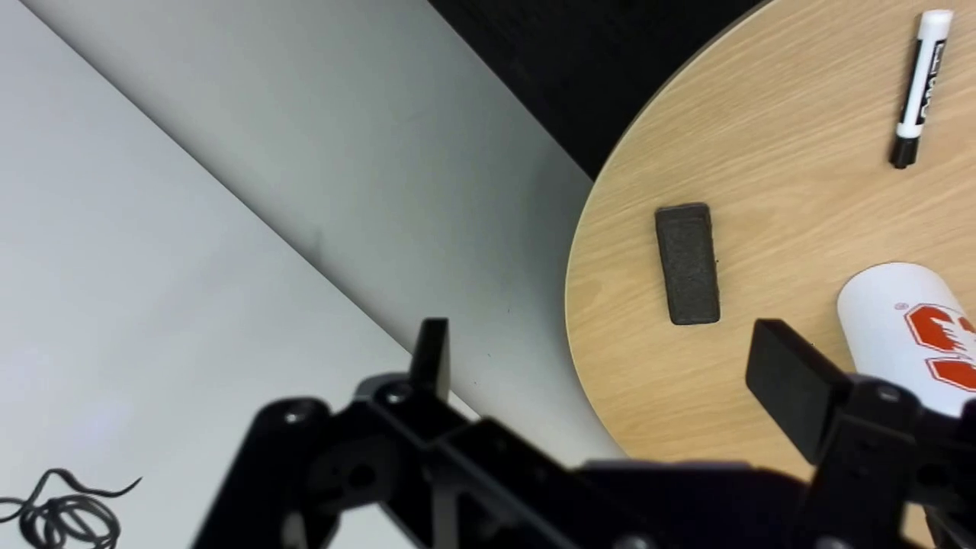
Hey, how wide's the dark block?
5.1 cm

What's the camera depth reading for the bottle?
45.3 cm

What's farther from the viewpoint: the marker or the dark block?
the dark block

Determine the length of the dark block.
12.8 cm

